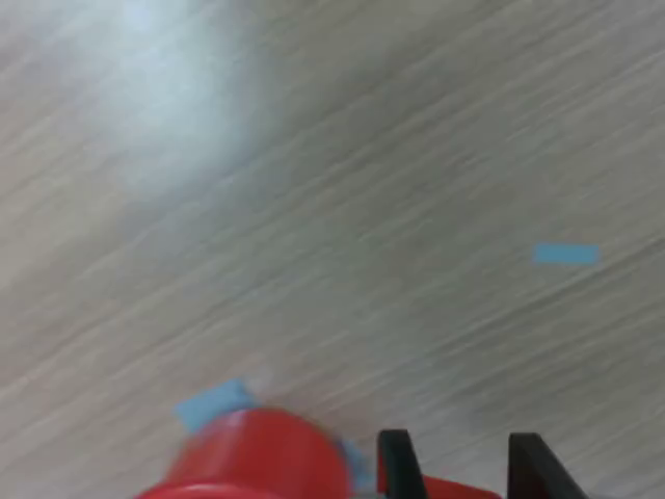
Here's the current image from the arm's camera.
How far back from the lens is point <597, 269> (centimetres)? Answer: 25.1
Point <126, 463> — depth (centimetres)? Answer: 28.6
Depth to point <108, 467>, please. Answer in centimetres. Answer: 28.7
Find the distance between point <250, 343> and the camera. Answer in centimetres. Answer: 26.9
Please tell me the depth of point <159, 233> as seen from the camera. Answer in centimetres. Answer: 26.3
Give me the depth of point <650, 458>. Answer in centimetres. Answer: 26.5
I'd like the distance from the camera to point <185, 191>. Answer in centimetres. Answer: 25.8
